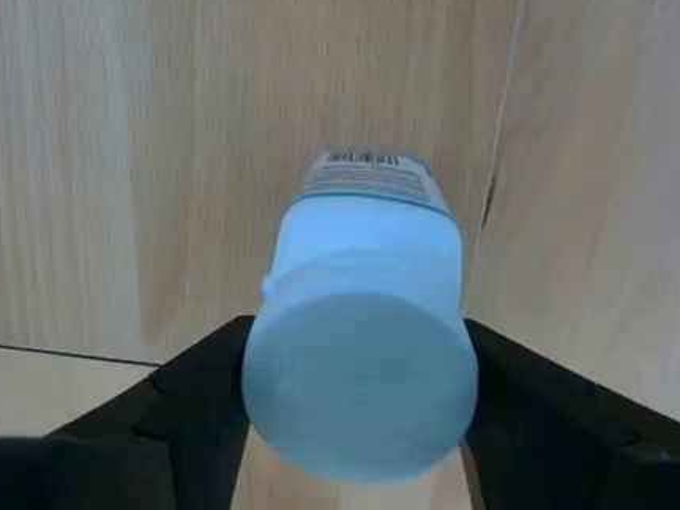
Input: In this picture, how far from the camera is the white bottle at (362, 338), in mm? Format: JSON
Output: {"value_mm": 79}
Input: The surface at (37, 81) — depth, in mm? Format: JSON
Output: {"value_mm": 149}
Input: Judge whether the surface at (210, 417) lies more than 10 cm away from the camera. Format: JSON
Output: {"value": false}
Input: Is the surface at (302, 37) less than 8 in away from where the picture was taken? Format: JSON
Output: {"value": true}
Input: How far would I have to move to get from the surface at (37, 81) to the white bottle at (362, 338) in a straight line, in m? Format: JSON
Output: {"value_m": 0.135}
